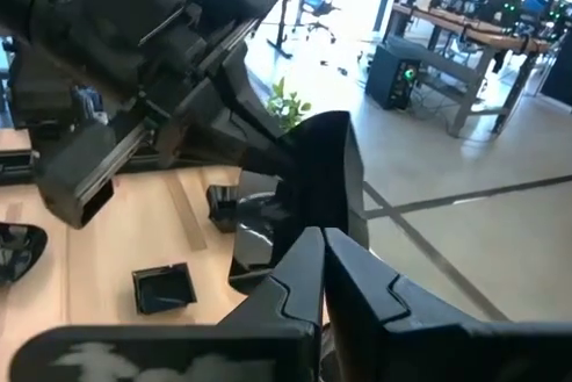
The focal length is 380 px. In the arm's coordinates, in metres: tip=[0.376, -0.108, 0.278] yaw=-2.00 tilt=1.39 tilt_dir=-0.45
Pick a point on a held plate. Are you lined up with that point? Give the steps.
Held plate: pixel (326, 168)
Where the gripper would land, going straight down: below the picture
Gap right in the picture ~ 0.010 m
Gap up in the picture ~ 0.097 m
Picture right, in the arm's axes = (cos(yaw), sin(yaw)) = (cos(-2.00), sin(-2.00)) = (-0.416, -0.909)
Picture up, in the arm's axes = (-sin(yaw), cos(yaw)) = (0.909, -0.416)
Move = gap right * picture right + gap up * picture up = 0.010 * (-0.416, -0.909) + 0.097 * (0.909, -0.416) = (0.084, -0.049) m
New position = tip + move = (0.376, -0.108) + (0.084, -0.049) = (0.460, -0.157) m
Distance to move = sqrt(0.084**2 + (-0.049)**2) = 0.097 m
Lined up (within 0.02 m)? 0.097 >= 0.02, so no
